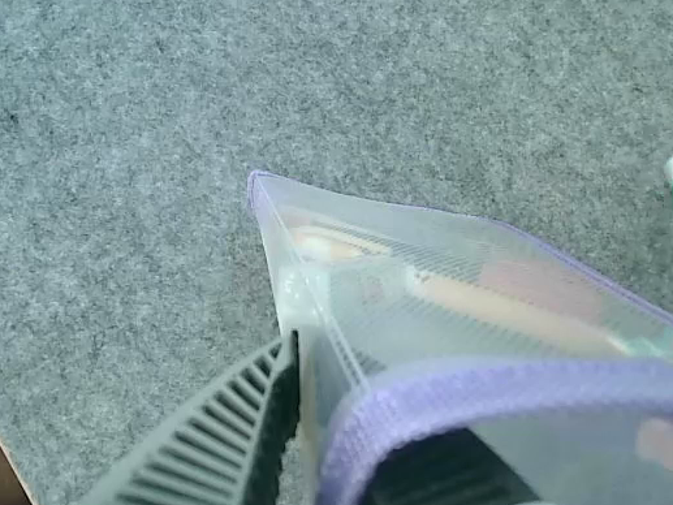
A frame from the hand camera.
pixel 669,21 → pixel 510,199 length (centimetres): 14
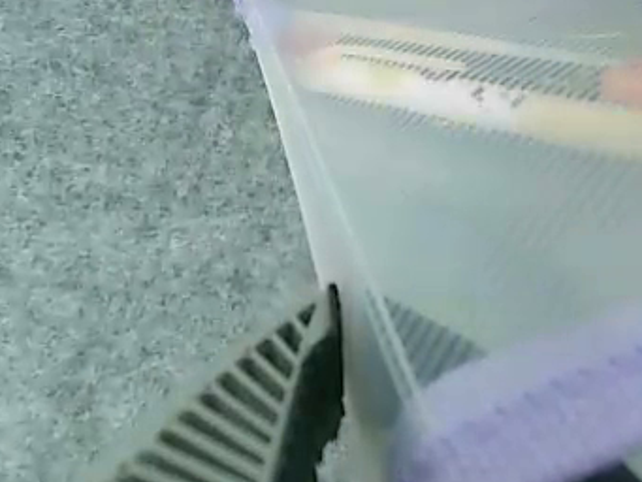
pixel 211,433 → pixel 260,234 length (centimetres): 17
